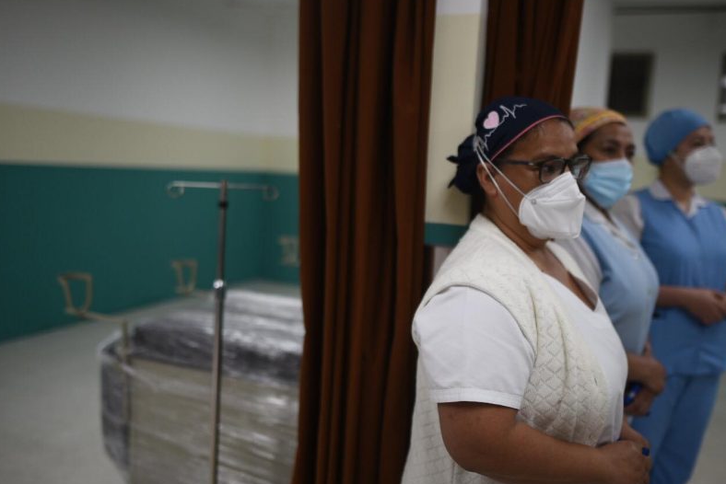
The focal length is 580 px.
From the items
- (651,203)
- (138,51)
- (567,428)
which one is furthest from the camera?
(138,51)

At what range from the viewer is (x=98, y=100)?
4899 mm

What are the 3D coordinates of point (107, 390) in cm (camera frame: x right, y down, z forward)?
(-98, 57, 228)

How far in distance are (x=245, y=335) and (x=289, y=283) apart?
4.74m

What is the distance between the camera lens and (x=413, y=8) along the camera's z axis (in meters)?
1.43

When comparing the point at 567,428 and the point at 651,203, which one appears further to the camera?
the point at 651,203

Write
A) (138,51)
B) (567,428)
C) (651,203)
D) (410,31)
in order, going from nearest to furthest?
1. (567,428)
2. (410,31)
3. (651,203)
4. (138,51)

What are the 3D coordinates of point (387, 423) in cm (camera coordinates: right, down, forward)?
(6, 45, 144)

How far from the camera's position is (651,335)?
1.94 m

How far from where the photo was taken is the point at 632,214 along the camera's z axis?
1973 mm

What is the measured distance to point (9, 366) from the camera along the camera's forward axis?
391cm

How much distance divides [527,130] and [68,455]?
2.77m

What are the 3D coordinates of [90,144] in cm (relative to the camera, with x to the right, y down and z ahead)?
(-223, -80, 487)

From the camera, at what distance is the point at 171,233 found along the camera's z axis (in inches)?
226

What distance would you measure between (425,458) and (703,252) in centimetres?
141

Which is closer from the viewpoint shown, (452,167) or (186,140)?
(452,167)

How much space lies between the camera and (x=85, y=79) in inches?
187

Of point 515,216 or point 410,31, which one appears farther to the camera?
point 410,31

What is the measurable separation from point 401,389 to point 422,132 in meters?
0.64

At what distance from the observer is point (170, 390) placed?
6.84ft

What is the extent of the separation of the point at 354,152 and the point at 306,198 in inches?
7.1

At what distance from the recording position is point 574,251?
4.89 ft

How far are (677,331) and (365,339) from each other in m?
1.15
